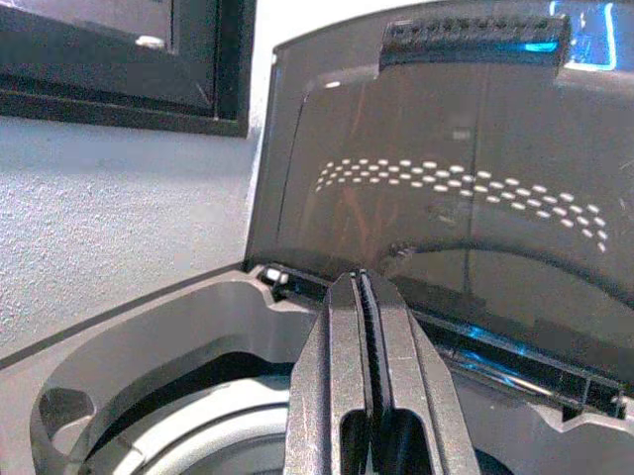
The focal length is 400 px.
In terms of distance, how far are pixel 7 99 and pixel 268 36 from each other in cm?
35.9

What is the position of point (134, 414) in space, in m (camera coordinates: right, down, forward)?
(-0.176, 0.176, 0.374)

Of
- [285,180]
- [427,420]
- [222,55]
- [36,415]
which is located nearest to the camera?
[427,420]

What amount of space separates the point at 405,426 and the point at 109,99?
0.515 meters

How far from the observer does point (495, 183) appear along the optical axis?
331 mm

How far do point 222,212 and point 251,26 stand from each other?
0.280m

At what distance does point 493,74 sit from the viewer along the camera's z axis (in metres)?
0.316

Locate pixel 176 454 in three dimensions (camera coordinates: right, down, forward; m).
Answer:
(-0.139, 0.221, 0.385)

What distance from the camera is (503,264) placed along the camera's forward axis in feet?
1.110

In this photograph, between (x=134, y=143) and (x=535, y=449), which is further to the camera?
(x=134, y=143)

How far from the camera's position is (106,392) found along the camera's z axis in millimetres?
323

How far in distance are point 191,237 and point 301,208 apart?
224 millimetres

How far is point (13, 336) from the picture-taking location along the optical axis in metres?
0.419

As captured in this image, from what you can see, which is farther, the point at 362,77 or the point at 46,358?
the point at 362,77

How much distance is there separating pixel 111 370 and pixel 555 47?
0.434m

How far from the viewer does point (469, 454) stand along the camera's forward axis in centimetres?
6.3

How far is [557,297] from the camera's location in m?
0.320

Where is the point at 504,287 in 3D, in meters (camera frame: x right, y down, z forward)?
(0.160, 0.050, 0.341)

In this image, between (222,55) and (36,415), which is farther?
(222,55)

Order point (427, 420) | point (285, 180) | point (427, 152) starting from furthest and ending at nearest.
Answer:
point (285, 180), point (427, 152), point (427, 420)

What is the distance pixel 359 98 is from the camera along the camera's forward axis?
15.26 inches

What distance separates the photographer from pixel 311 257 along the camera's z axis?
0.441 metres

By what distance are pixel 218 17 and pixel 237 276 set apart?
389mm
